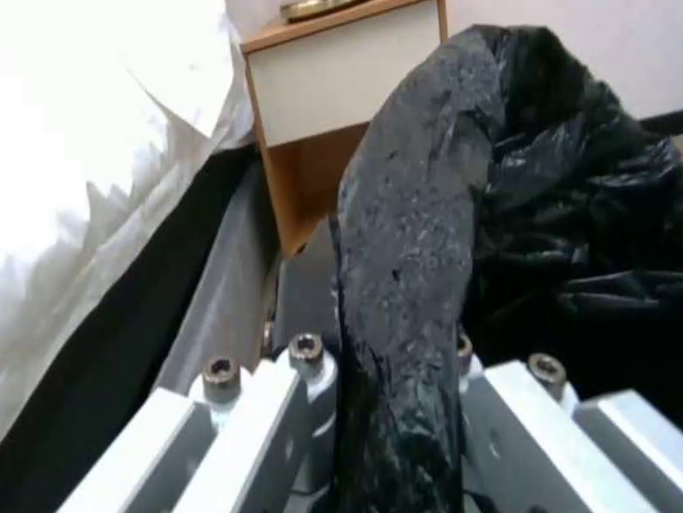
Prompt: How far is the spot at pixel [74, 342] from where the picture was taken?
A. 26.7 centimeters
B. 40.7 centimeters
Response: B

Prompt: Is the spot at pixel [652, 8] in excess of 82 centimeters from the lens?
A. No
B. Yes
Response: B

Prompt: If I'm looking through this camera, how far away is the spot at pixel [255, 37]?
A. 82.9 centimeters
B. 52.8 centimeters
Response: A

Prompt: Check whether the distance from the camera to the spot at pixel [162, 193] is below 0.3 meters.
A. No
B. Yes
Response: A

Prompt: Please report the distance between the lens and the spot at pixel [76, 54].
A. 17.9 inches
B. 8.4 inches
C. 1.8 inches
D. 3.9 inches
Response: A

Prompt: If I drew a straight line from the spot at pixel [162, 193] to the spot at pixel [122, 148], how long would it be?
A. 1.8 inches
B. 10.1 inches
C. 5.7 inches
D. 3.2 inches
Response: D

